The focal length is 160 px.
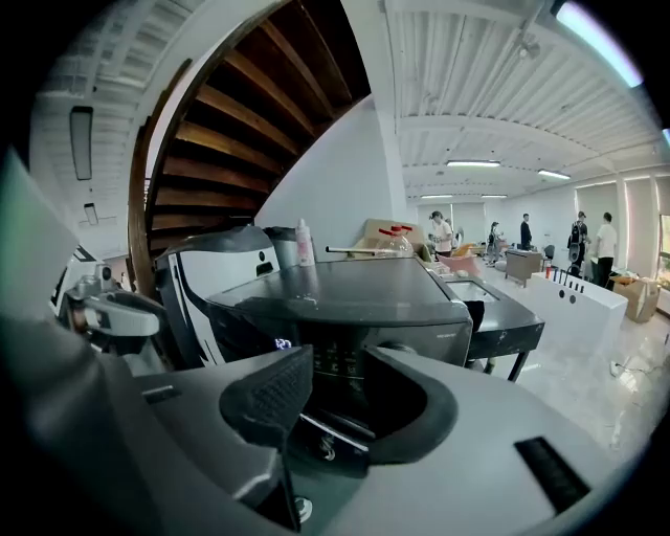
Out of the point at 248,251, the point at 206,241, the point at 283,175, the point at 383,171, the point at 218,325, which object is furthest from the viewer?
the point at 283,175

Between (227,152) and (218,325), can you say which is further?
(227,152)

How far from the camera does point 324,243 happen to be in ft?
5.78

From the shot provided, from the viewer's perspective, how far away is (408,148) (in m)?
2.49

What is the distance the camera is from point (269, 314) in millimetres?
257

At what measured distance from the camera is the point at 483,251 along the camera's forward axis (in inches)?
175.80

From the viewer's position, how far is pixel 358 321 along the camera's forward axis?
20.8cm

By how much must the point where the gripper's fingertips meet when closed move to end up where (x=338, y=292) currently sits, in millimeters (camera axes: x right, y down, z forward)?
(9, -4, 227)

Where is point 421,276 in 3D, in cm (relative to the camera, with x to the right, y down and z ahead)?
(20.9, 1.9, 37.0)

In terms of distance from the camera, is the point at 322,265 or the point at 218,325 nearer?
the point at 218,325

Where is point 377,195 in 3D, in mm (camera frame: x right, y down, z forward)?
(405, -760, 1508)

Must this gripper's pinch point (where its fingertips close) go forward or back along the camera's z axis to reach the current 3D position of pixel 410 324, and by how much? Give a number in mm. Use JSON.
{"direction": "forward", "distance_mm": 80}

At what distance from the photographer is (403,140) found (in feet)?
7.37

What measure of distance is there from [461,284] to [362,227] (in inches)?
41.97

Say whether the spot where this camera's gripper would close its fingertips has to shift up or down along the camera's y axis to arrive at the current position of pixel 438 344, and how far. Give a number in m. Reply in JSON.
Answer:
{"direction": "down", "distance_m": 0.046}

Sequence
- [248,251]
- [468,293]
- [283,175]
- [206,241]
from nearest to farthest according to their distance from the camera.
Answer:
1. [206,241]
2. [248,251]
3. [468,293]
4. [283,175]

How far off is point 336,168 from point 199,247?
1491 mm

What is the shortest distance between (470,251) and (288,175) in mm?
5531

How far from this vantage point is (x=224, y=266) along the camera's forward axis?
596 mm

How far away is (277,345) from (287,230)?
1.20 meters

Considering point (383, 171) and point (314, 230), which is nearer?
point (383, 171)

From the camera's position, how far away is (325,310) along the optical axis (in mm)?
252

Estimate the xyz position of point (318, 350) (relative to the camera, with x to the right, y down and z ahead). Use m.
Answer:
(-0.029, 0.124, 0.227)

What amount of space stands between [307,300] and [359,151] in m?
1.73

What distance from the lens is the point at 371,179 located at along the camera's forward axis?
1.48m

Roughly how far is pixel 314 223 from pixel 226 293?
1449mm

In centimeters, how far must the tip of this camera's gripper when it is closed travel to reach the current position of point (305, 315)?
14.3
